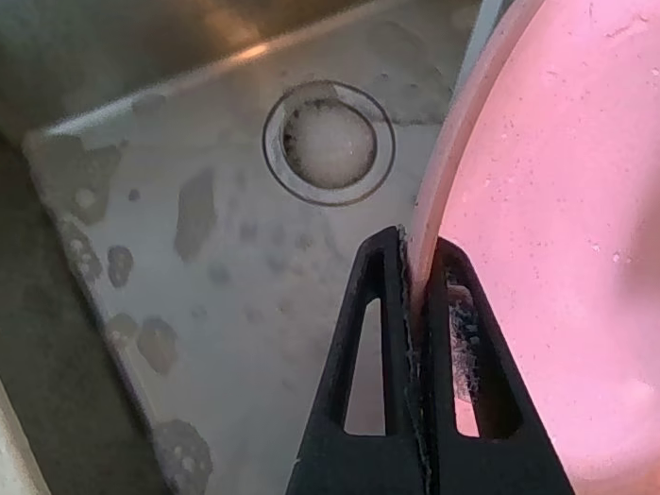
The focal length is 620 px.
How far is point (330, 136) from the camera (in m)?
0.550
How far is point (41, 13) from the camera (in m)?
0.413
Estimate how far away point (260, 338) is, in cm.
50.0
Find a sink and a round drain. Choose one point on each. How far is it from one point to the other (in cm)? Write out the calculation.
Sink: at (192, 214), depth ≈ 51.5 cm
Round drain: at (330, 144), depth ≈ 54.9 cm
Offset in the image plane ≈ 13.3 cm
Depth offset = 54.9 − 51.5 = 3.4 cm
Total distance = √(offset in the image plane² + depth offset²) = √(13.3² + 3.4²) = 13.7 cm
